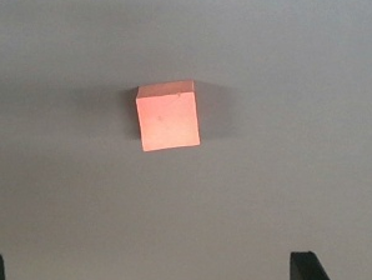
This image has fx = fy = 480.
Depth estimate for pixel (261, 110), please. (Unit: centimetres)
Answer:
About 57.1 centimetres.
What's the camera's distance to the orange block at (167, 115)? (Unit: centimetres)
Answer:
It's about 51.4 centimetres away.
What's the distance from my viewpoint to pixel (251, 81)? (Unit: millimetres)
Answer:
559 millimetres.
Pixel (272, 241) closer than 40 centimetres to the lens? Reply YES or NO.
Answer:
NO
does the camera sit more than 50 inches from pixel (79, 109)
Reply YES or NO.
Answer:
NO
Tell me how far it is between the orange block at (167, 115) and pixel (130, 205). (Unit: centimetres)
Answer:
Somewhere around 15.7 centimetres.
